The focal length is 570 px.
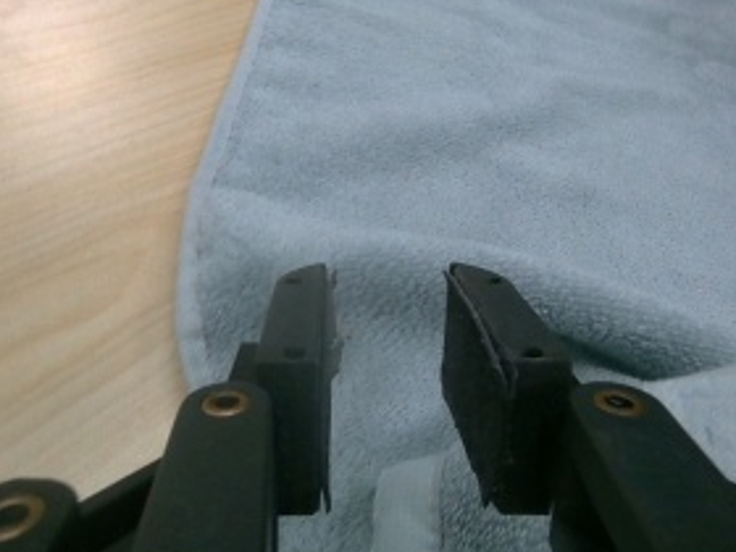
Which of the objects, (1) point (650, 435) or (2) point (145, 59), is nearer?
(1) point (650, 435)

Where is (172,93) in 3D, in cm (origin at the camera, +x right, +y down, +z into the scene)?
(-7.4, -6.9, 20.9)

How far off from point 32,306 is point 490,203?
0.510ft

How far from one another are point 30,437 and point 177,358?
0.04 meters

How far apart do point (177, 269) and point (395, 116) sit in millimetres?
110

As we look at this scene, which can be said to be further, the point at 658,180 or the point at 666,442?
the point at 658,180

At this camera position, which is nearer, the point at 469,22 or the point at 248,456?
the point at 248,456

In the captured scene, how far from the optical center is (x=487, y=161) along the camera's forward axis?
0.23 meters

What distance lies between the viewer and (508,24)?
0.29 m

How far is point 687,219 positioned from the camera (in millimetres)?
242

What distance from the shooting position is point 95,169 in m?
0.18

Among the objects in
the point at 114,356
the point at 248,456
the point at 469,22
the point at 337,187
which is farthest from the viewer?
the point at 469,22

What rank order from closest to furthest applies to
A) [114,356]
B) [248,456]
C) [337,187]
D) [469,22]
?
[248,456] → [114,356] → [337,187] → [469,22]

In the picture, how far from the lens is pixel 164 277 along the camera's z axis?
0.541ft

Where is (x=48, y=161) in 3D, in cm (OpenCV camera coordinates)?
(-10.3, -3.7, 17.6)

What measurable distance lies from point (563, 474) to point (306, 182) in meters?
0.14

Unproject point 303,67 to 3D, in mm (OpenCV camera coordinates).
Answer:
(-27, -87, 235)

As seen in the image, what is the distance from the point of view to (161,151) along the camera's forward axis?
19.2cm

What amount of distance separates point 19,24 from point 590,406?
0.24m

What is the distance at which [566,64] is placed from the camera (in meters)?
0.29

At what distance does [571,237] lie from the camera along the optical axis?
0.713 feet

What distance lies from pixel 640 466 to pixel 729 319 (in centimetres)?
18.4

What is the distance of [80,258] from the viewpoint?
16.0 cm
